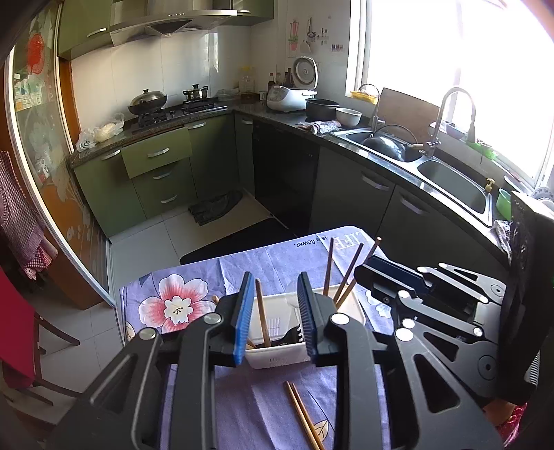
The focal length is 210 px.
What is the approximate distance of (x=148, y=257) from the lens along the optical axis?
1.348m

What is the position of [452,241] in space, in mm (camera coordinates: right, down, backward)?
(602, 50, -537)

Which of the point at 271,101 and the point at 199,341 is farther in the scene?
the point at 271,101

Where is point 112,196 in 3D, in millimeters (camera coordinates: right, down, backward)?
(-1179, -221, -1198)

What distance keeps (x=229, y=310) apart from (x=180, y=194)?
1.688 metres

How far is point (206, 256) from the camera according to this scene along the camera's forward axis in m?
1.387

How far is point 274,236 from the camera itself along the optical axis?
1526 millimetres

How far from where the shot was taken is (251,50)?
61.94 inches

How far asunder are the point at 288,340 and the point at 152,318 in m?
0.294

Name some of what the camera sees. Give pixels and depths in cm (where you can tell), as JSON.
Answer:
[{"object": "white slotted holder", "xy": [277, 362]}, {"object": "double sink", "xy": [450, 180], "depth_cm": 76.3}, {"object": "purple flowered cloth", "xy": [194, 277], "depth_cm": 42.9}]

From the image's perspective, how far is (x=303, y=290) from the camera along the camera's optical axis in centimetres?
10.0

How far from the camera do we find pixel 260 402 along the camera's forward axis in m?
0.250

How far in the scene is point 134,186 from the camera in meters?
1.283

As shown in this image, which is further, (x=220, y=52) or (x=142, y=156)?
(x=220, y=52)

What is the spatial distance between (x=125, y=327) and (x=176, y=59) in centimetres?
202.2

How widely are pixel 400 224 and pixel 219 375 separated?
29.89 inches

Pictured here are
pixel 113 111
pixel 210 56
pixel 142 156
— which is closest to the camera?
pixel 142 156

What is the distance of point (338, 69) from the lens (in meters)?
1.140
